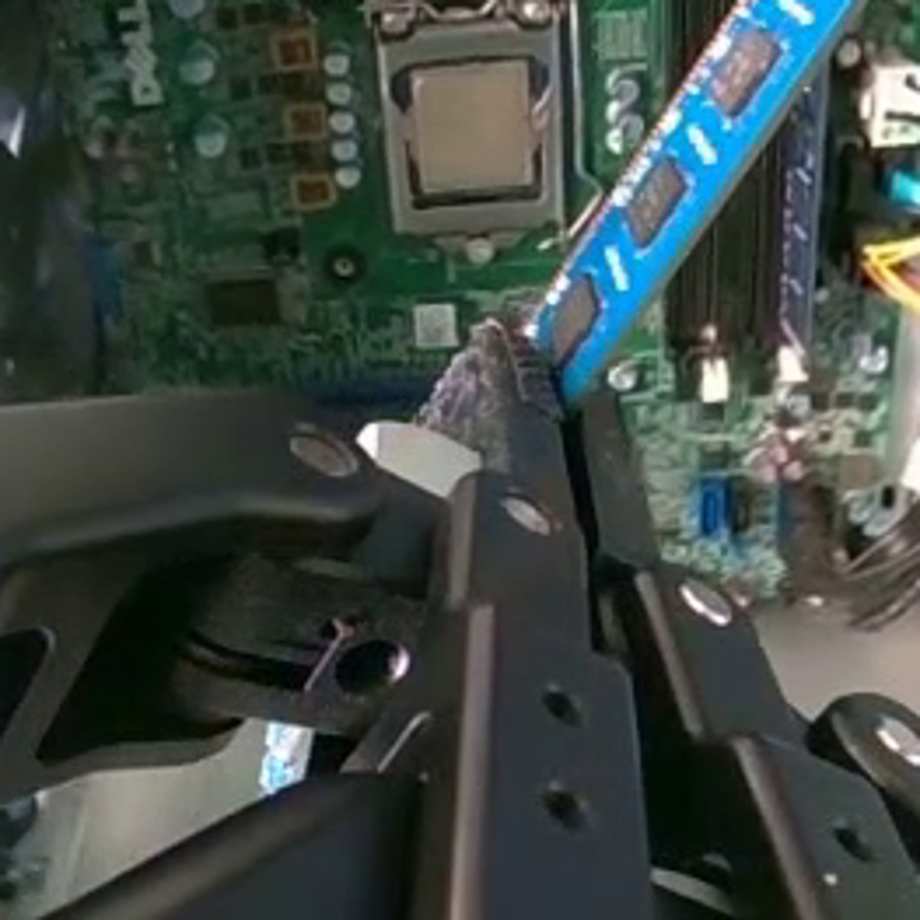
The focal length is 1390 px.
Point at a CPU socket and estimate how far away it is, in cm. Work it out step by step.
Location: (473, 47)
Edge pixels: (384, 111), (565, 96)
Size in the image = √((565 - 384)² + (111 - 96)²) = 182 px
Physical size ≈ 4.6 cm
Depth = focal length · physical size / size in the image = 1390 · 4.6 / 182 = 35.1 cm
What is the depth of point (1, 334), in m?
0.270
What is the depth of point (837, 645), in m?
0.420
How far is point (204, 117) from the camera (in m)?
0.357
